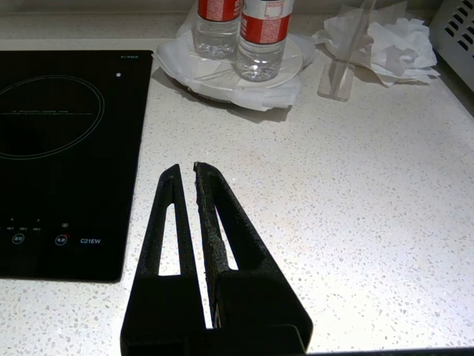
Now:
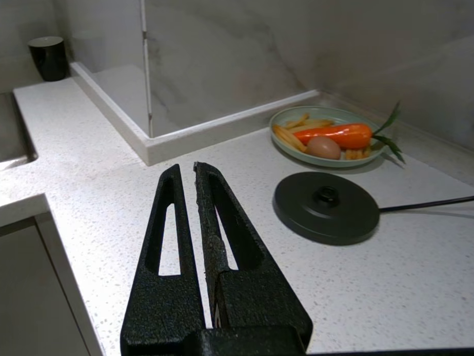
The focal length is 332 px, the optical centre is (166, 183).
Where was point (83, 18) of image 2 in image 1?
out of view
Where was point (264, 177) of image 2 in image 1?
[159, 119]
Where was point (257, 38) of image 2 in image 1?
out of view
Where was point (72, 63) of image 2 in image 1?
out of view
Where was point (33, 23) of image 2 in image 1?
out of view
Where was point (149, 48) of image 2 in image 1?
out of view
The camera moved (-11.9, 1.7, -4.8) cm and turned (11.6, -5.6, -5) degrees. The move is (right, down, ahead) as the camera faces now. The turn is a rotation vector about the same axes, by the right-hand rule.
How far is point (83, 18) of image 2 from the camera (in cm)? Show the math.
Same point in image 1: out of view, so can't triangulate
Estimated depth ~ 69.3 cm
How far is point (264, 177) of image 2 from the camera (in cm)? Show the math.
Same point in image 1: (159, 119)
Lens distortion: small
With the camera's turn undone = (159, 119) rotated by (-11.6, 5.6, 5) degrees = (194, 188)
Parallax in x = 194 - 264 = -70 px
Pixels from centre = 194 - 166 = 28 px
Depth = (focal length * move right - pixels from centre * move ahead) / parallax = (332 * (-11.9) - 28 * (-4.8)) / (-70) = (-3950.8 - (-134.4)) / (-70) = -3816.4 / (-70) = 54.5 cm
